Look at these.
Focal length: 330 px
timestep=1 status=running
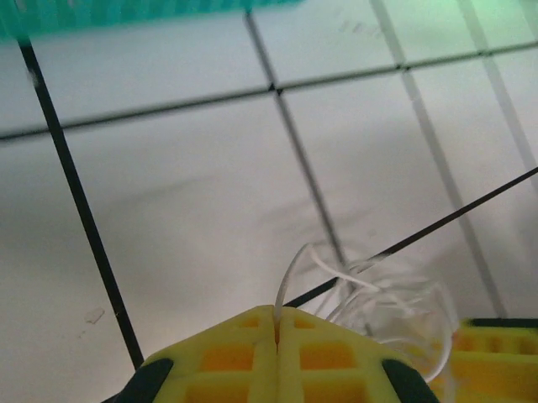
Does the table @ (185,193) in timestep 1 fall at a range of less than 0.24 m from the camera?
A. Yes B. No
A.

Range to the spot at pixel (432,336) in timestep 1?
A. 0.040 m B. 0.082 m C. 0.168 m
C.

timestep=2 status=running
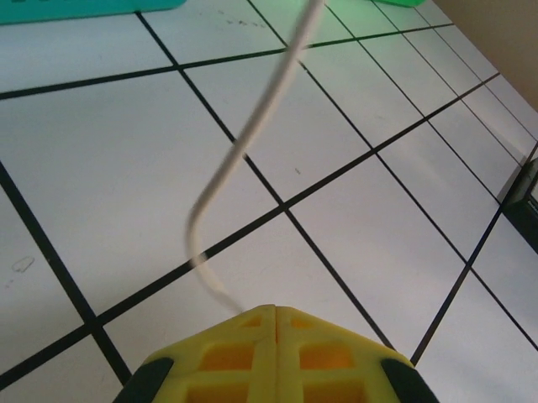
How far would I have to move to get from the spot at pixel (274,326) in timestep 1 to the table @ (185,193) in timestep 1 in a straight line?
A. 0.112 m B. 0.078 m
B.

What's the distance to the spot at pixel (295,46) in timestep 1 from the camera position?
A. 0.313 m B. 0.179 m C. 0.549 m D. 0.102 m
B.

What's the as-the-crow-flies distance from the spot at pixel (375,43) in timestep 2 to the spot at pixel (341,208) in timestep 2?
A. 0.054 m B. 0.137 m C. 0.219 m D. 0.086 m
C.

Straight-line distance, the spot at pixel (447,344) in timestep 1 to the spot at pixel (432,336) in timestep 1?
0.011 m

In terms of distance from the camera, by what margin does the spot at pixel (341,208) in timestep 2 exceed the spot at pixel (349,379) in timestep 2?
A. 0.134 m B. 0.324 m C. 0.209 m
A.

